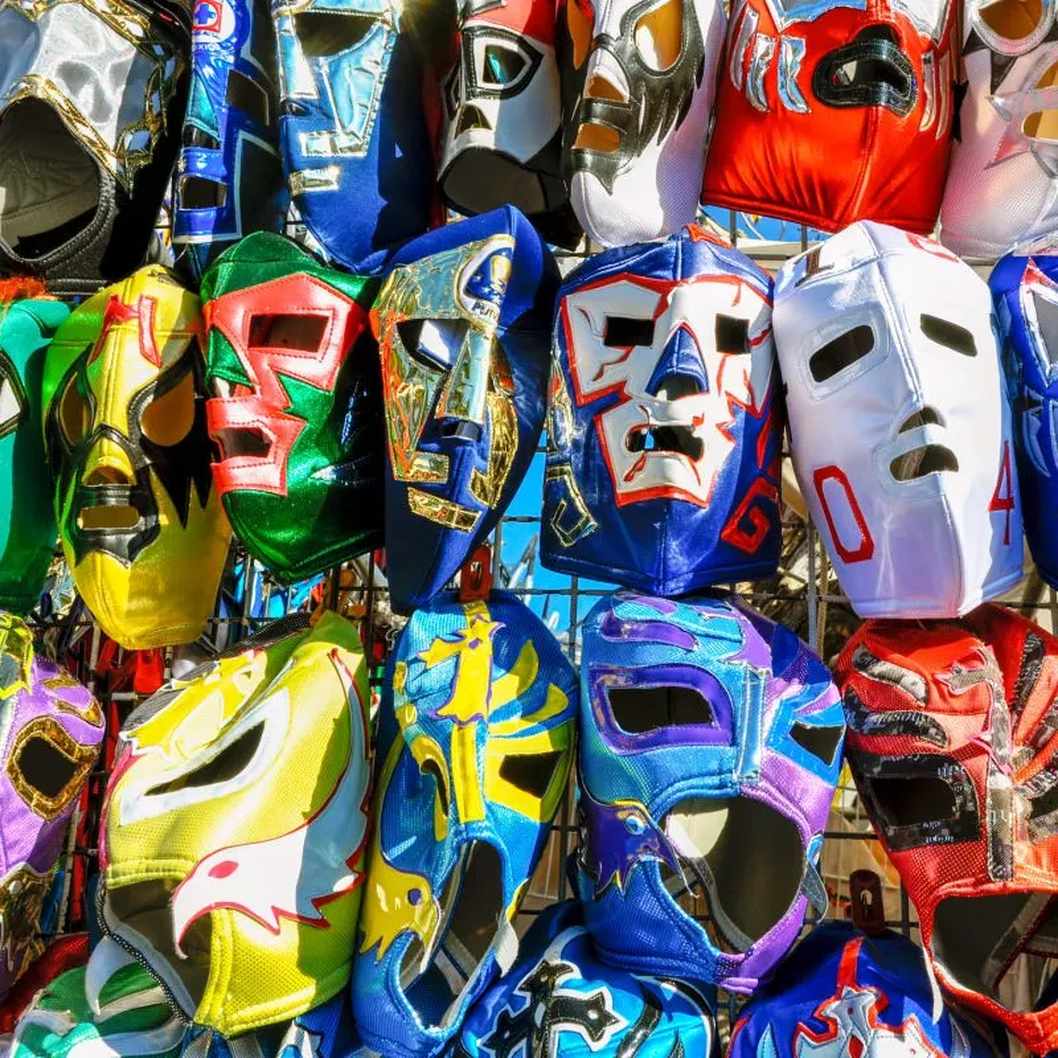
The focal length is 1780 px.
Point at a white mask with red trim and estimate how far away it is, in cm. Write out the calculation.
Pixel: (899, 419)
Opposite edges: (856, 225), (943, 614)
Span in pixels = sqrt((943 - 856)**2 + (614 - 225)**2) = 399 px
True span ~ 26.6 cm
Distance = focal length * true span / span in pixels = 1780 * 26.6 / 399 = 118.7 cm
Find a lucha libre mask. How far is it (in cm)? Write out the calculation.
Pixel: (246, 828)
Opposite edges: (206, 1026), (282, 630)
Span in pixels = sqrt((282 - 206)**2 + (1026 - 630)**2) = 403 px
True span ~ 27.4 cm
Distance = focal length * true span / span in pixels = 1780 * 27.4 / 403 = 121.0 cm
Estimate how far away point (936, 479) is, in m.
1.160
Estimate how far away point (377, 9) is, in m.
1.383
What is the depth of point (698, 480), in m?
1.214
